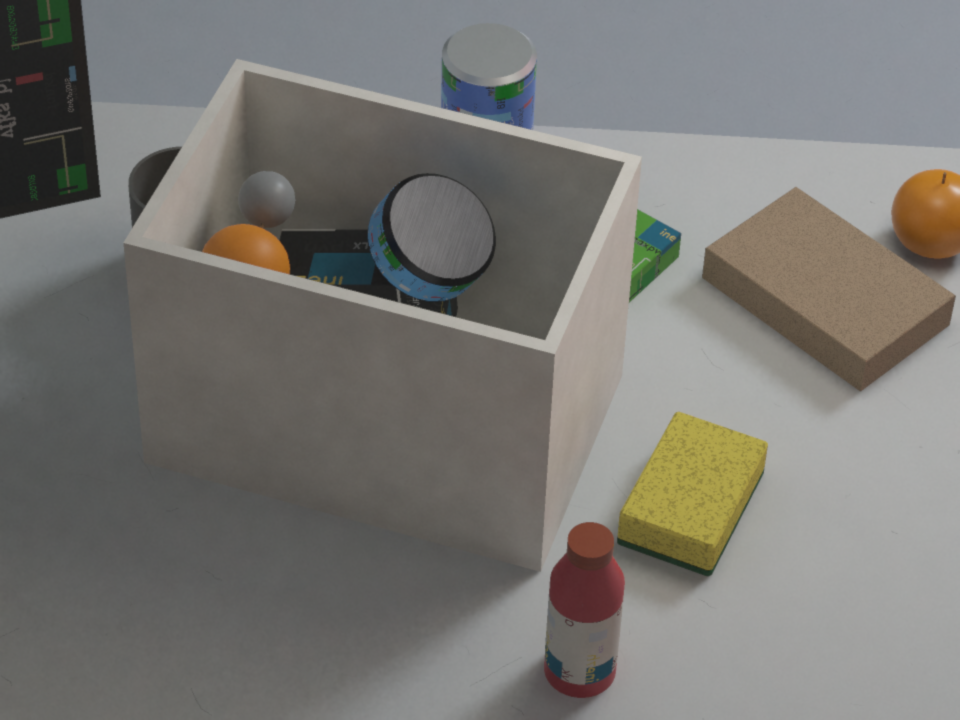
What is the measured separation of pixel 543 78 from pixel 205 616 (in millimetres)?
1592

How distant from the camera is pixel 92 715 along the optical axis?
184.6cm

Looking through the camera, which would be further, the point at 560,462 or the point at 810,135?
the point at 810,135

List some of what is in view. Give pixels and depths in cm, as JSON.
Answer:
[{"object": "ball", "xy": [266, 199], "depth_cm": 192.5}, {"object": "can", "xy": [431, 237], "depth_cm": 189.6}]

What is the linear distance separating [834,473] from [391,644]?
14.01 inches

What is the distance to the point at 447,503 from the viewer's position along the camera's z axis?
1.921 metres

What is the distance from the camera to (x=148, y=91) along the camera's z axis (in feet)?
11.000

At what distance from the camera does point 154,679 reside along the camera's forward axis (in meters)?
1.868

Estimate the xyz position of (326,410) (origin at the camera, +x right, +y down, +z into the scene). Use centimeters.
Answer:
(-10.5, 3.4, 189.4)

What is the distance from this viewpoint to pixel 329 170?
2008mm

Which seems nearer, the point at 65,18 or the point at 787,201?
the point at 65,18

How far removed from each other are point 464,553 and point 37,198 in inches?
15.58

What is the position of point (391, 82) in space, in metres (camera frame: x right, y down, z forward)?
(-0.107, -0.337, 3.375)

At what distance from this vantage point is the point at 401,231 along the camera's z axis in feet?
6.191

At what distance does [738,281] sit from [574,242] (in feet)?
0.614

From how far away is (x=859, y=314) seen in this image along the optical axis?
6.811 feet

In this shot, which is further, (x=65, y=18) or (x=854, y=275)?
(x=854, y=275)

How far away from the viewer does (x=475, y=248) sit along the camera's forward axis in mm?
1907
